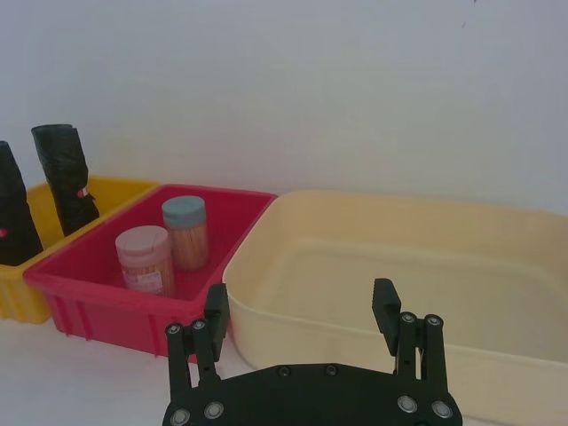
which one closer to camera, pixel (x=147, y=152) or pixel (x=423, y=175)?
Pixel (x=423, y=175).
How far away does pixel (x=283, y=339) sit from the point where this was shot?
26.0 cm.
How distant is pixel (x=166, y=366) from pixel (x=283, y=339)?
11.9 cm.
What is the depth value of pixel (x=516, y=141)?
43.7 cm.
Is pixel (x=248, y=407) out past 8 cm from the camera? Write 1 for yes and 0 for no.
1
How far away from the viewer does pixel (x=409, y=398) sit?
10.1 cm.
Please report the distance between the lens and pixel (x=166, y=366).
30.5 cm.
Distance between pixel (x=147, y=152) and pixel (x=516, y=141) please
53.3 cm.
